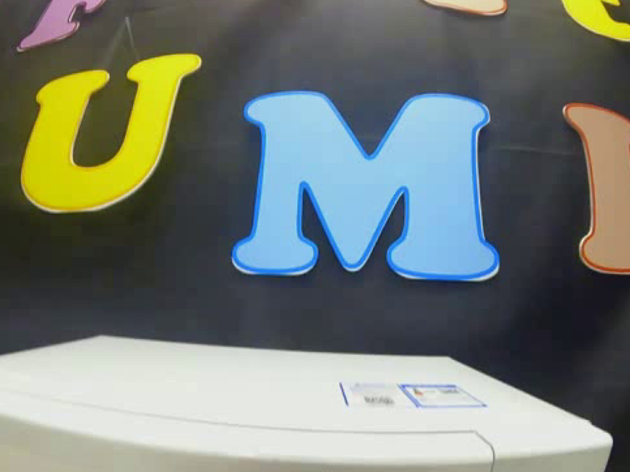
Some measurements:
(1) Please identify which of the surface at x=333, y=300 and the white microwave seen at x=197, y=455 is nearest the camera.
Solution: white microwave seen at x=197, y=455
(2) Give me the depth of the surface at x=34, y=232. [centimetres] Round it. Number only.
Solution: 54
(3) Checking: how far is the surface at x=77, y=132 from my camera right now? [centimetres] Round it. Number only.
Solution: 58
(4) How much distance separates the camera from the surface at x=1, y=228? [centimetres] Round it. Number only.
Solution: 54
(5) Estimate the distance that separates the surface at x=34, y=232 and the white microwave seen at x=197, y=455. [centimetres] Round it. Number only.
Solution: 56
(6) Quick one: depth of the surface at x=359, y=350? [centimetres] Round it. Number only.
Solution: 47
